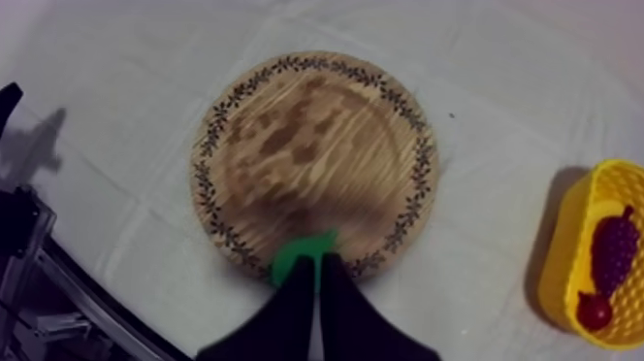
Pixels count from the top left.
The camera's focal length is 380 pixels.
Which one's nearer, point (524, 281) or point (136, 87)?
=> Point (524, 281)
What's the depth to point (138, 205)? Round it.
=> Around 18 inches
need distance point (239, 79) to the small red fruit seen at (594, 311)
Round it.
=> Around 22 inches
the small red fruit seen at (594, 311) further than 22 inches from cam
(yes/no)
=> No
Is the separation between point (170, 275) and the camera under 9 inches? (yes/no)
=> No
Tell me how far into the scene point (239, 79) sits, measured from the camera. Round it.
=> Around 19 inches
